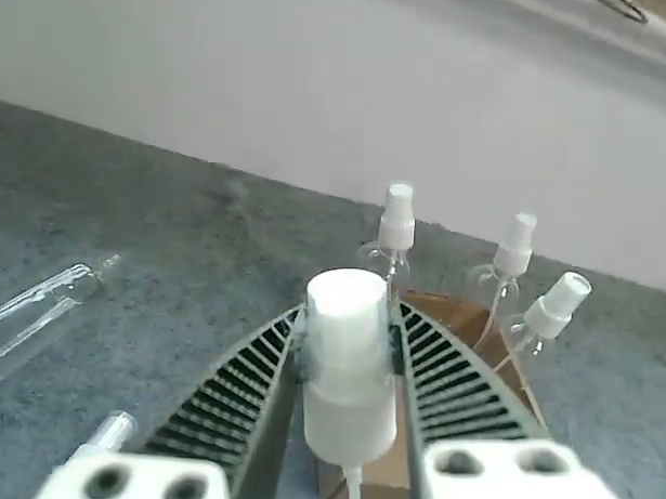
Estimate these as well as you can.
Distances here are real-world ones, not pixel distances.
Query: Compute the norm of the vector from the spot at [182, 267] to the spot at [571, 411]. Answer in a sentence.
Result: As the crow flies, the spot at [182, 267] to the spot at [571, 411] is 336 mm.
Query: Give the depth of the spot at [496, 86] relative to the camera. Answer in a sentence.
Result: From the viewpoint of this photo, the spot at [496, 86] is 451 mm away.
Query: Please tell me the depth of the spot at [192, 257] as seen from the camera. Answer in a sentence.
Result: The spot at [192, 257] has a depth from the camera of 393 mm.
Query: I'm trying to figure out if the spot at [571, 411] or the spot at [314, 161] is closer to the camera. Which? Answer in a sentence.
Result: Between the spot at [571, 411] and the spot at [314, 161], the lens is nearest to the spot at [571, 411].
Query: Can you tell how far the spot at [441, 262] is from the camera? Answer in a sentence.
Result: The spot at [441, 262] is at a depth of 501 mm.
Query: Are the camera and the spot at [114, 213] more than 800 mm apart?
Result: No.
